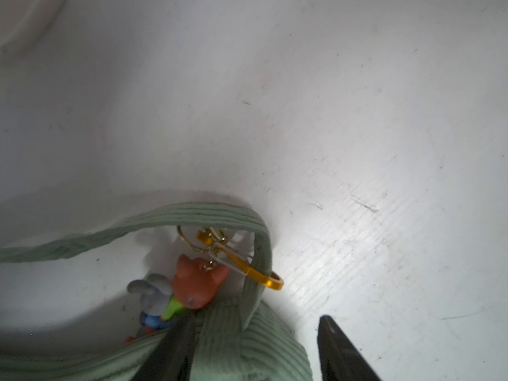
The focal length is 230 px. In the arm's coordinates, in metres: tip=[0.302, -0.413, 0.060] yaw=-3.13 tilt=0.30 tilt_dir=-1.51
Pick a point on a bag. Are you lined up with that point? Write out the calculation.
Bag: at (235, 350)
Where the gripper would land: (259, 269)
Error right in the picture ≈ -0.010 m
Error up in the picture ≈ -0.018 m
Picture right, in the arm's axes = (cos(yaw), sin(yaw)) = (cos(-3.13), sin(-3.13)) = (-1.000, -0.012)
Picture up, in the arm's axes = (-sin(yaw), cos(yaw)) = (0.012, -1.000)
Move = error right × picture right + error up × picture up = -0.010 × (-1.000, -0.012) + (-0.018) × (0.012, -1.000) = (0.010, 0.018) m
New position = tip + move = (0.302, -0.413) + (0.010, 0.018) = (0.312, -0.395) m
Length of the move = √(0.010² + 0.018²) = 0.021 m
Lined up (within 0.02 m)? 0.021 ≥ 0.02, so no
